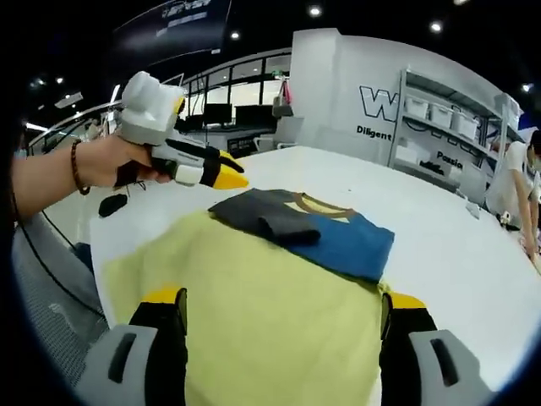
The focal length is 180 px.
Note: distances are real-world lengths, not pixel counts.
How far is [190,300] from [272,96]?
3.899 metres

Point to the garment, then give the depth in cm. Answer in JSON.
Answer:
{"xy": [304, 224], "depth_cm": 29.3}

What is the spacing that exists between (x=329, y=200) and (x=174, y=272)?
0.361 m

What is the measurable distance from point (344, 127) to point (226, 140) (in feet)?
5.628

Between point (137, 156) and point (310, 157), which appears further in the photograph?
point (310, 157)

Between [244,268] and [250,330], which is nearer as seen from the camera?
[250,330]

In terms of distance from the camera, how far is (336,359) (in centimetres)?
12.0

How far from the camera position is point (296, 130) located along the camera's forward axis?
2.102m

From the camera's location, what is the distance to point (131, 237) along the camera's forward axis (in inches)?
9.60

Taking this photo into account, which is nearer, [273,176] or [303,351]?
[303,351]

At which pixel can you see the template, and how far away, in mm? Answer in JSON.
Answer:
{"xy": [254, 313], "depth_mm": 167}

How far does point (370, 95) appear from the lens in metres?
1.950

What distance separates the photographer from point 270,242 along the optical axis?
0.274m

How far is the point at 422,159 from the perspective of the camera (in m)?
1.611

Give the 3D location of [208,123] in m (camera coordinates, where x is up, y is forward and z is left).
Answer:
(1.398, 2.437, 1.149)

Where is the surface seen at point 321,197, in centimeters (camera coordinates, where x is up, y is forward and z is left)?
(3.4, 43.1, -10.2)

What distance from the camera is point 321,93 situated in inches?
84.06

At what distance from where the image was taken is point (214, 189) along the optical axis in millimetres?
434

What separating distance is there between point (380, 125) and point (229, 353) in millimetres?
2815
